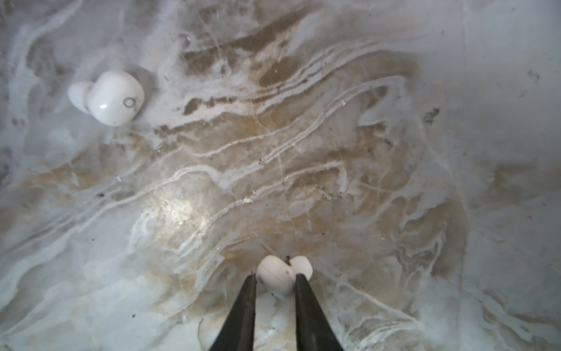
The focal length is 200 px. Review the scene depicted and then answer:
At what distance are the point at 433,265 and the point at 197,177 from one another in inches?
5.52

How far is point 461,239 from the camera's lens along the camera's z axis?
113 millimetres

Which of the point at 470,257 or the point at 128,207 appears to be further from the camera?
the point at 470,257

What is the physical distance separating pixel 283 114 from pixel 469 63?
0.321 feet

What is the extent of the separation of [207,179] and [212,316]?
0.071 meters

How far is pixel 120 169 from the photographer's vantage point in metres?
0.093

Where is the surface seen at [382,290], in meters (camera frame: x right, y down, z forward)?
(0.062, 0.064, 0.114)

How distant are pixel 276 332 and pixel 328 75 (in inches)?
5.22

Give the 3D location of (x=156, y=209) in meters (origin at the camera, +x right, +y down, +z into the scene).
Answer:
(-0.059, 0.017, 0.097)

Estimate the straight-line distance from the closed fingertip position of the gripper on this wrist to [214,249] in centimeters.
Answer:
3.4

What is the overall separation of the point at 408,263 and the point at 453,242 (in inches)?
1.12

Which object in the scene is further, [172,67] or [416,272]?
[416,272]

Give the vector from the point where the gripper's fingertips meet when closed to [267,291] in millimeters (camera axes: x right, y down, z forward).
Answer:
(-3, 11, 14)

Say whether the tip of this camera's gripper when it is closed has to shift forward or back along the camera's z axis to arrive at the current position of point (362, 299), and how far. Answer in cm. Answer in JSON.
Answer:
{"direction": "forward", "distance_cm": 2.0}

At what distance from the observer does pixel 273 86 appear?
3.66 inches

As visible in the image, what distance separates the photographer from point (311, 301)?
75 mm

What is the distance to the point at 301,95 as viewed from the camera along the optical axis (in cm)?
9.5

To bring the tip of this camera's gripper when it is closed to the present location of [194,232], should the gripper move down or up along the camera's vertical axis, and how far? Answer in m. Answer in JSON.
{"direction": "up", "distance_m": 0.022}

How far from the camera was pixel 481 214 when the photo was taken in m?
0.112

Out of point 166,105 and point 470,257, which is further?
point 470,257

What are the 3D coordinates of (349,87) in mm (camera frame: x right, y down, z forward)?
(36, -39, 96)

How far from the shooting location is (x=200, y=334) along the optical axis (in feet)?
0.357

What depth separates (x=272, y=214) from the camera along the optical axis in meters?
0.102

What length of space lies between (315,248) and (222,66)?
97 mm

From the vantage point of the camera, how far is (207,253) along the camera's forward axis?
0.102 m
